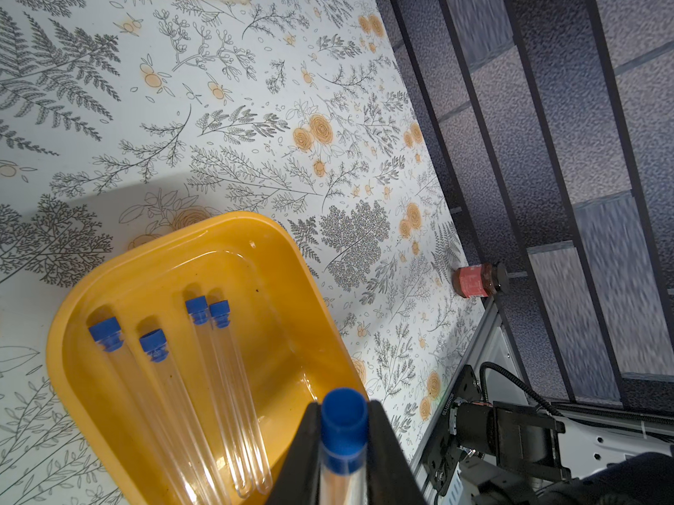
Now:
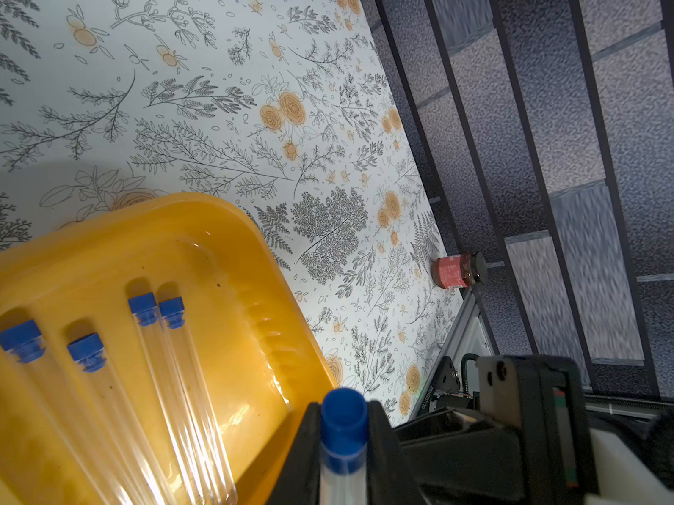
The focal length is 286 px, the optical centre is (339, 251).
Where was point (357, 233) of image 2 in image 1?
[380, 243]
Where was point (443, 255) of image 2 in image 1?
[464, 264]
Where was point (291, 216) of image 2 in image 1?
[319, 228]
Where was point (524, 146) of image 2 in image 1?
[546, 158]
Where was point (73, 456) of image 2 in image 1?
[143, 432]
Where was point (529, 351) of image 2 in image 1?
[553, 365]
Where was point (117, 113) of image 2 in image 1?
[177, 142]
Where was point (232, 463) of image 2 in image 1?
[268, 451]
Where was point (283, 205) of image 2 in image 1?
[312, 218]
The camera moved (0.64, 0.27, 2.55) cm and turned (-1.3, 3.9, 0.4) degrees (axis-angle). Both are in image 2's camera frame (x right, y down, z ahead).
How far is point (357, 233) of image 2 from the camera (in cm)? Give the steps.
In image 1: (380, 243)
Lens distortion: small
Without the rotation = (380, 243) rotated by (1.3, -3.9, -0.4) degrees = (360, 236)
Shift in x = 360 - 357 = 3 px, too small to triangulate
Depth by eye ≈ 40.6 cm
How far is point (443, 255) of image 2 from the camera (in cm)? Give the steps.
In image 1: (464, 264)
Lens distortion: small
Without the rotation = (464, 264) rotated by (1.3, -3.9, -0.4) degrees = (441, 256)
Shift in x = 441 - 443 = -2 px, too small to triangulate
Depth by eye ≈ 59.6 cm
